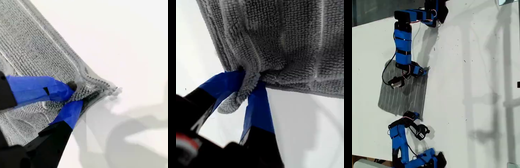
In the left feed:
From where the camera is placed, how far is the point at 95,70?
0.132 metres

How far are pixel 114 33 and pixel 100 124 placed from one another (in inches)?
3.09

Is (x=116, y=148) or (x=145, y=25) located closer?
(x=145, y=25)

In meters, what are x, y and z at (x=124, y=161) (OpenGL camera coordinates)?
(0.036, -0.071, -0.143)

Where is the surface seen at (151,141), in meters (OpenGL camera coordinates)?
(0.055, -0.047, -0.126)

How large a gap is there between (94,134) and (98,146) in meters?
0.013

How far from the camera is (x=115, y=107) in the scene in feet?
0.432

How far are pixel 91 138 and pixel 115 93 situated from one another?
51 mm

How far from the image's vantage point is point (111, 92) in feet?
0.424

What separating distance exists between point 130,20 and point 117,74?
40 millimetres

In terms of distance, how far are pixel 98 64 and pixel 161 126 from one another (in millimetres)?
69

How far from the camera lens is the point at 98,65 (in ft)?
0.423

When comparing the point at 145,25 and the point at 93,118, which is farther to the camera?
the point at 93,118

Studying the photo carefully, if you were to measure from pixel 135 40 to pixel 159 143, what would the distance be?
0.083 meters

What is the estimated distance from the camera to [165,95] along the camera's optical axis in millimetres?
112

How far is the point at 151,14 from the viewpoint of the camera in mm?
104

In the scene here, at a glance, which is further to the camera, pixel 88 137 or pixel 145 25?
pixel 88 137

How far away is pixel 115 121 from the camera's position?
13.5 cm

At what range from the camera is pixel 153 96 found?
11.6cm

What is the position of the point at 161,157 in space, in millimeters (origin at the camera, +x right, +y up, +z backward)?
(63, -60, -126)

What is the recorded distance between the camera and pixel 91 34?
12.6cm
